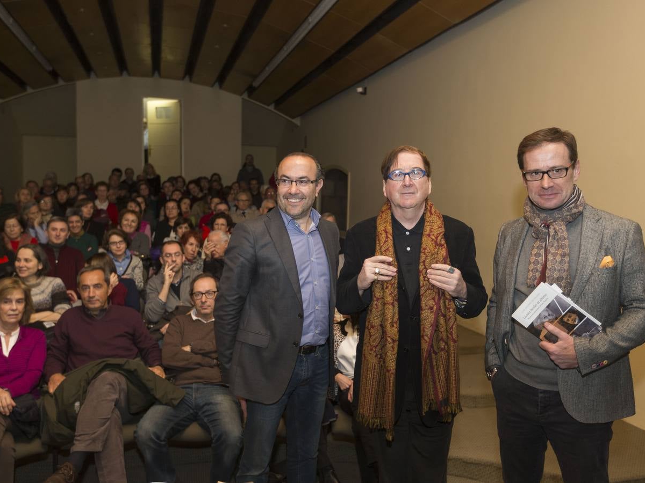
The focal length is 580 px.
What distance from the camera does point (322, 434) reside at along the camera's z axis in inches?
121

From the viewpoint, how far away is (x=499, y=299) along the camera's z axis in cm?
196

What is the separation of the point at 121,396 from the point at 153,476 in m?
0.43

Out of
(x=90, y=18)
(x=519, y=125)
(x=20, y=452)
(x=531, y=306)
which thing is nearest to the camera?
(x=531, y=306)

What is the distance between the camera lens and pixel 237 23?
28.0 feet

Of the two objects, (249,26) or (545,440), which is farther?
(249,26)

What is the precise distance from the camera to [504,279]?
1904 mm

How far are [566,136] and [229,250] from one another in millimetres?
1219

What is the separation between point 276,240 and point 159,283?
2.17 metres

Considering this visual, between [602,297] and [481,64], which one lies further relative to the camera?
[481,64]

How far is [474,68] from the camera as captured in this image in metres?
5.61

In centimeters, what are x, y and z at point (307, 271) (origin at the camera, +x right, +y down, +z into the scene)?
(-6, 12, 222)

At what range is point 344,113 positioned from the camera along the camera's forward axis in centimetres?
980

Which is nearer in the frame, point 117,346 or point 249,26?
point 117,346

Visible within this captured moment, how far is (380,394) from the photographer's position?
1.97 meters

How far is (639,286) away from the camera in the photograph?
1688 mm

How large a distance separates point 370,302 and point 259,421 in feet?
2.11

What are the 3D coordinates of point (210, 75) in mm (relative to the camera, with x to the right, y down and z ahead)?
(-2364, -3527, 12231)

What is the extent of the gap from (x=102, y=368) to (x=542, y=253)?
2.27 m

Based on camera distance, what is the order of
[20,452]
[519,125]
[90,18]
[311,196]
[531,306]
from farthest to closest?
[90,18], [519,125], [20,452], [311,196], [531,306]

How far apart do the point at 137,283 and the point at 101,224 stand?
273 cm

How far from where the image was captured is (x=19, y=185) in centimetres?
1358

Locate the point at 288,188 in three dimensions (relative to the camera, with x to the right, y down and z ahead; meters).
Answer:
(-0.13, -0.20, 2.16)
